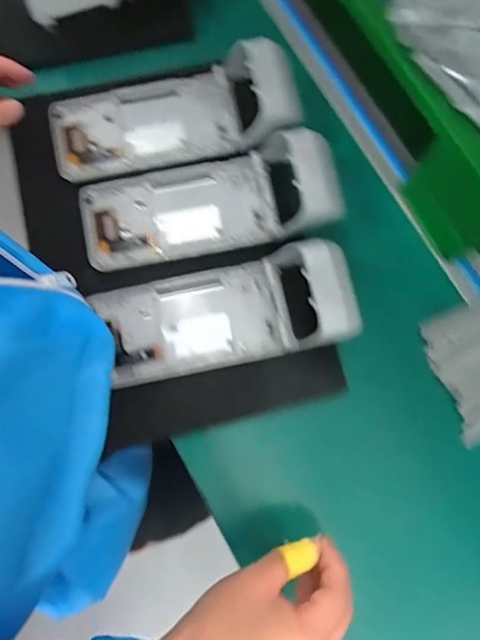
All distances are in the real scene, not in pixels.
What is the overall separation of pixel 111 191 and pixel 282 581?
34.1 cm

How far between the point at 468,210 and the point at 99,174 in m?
0.325

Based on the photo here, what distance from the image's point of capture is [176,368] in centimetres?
37.4

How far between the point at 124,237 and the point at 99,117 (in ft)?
0.406

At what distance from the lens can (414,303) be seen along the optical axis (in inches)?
15.98

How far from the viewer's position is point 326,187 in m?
0.361

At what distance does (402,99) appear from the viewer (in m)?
0.440

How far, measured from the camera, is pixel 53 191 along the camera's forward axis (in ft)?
1.444

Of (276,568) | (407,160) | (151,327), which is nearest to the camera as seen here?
(276,568)

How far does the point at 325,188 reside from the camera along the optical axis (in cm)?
36.1

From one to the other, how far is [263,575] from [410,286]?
10.79 inches

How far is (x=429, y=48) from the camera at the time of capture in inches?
12.18

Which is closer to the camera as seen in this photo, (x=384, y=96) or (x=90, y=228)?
(x=90, y=228)

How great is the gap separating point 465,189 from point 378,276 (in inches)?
3.95

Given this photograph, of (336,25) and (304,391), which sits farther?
(336,25)

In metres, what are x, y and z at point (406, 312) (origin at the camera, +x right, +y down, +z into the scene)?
(0.155, -0.007, 0.405)

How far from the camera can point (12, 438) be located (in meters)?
0.225

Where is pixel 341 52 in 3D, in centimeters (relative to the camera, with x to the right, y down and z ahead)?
(10.5, -27.8, 45.3)

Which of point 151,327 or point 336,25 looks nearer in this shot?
point 151,327

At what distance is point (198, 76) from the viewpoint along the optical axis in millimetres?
414

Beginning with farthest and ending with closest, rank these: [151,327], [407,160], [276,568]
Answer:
[407,160]
[151,327]
[276,568]

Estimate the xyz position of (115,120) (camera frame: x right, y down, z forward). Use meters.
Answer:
(-0.119, -0.191, 0.417)

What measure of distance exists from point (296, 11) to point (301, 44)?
42 millimetres
